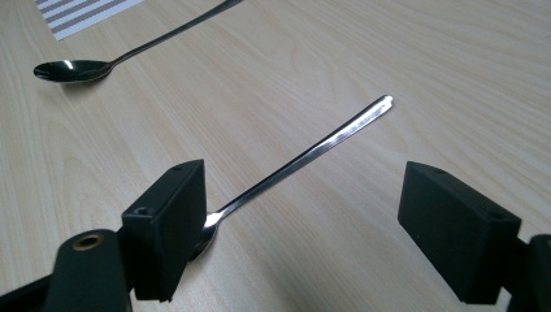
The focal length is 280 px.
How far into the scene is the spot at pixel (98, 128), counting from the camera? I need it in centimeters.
20.1
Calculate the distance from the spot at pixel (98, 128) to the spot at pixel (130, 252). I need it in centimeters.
17.0
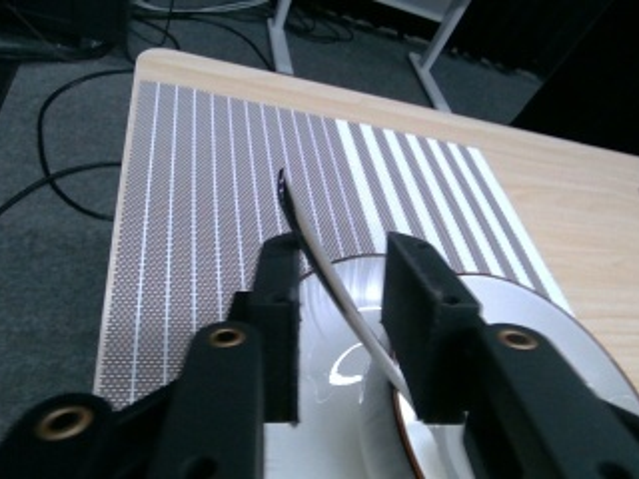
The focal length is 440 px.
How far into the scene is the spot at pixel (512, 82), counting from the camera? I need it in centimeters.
251.8
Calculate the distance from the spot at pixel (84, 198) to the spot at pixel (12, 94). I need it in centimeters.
41.1
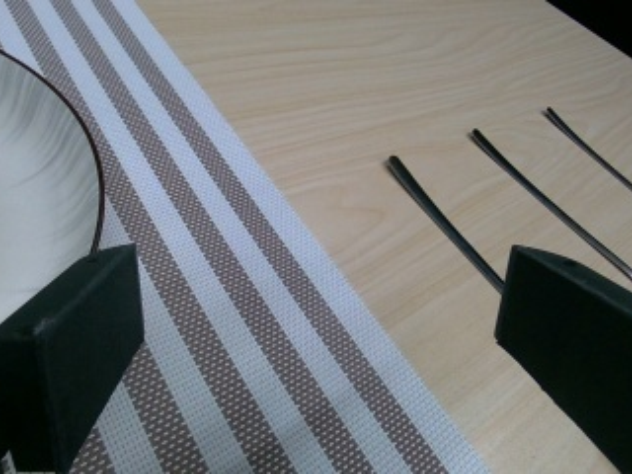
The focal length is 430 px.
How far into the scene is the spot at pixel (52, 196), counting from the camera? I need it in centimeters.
14.3
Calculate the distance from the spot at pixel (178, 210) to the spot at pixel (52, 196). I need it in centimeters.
4.9
